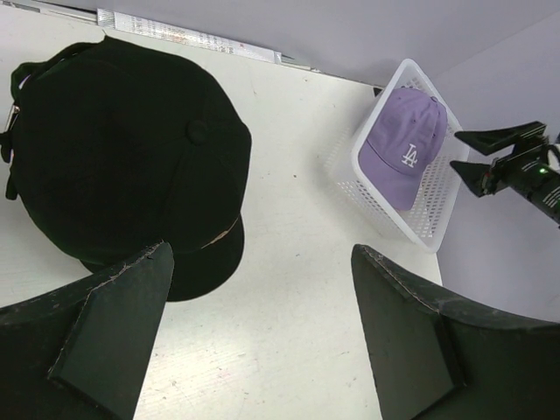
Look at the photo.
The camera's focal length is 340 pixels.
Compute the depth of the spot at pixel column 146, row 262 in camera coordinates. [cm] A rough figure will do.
The spot at pixel column 146, row 262 sits about 12cm away.

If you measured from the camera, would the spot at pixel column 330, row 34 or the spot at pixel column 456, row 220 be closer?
It looks like the spot at pixel column 330, row 34 is nearer.

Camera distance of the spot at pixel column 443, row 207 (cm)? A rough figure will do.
It's roughly 71cm from the lens.

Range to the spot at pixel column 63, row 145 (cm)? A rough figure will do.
The depth is 22cm.

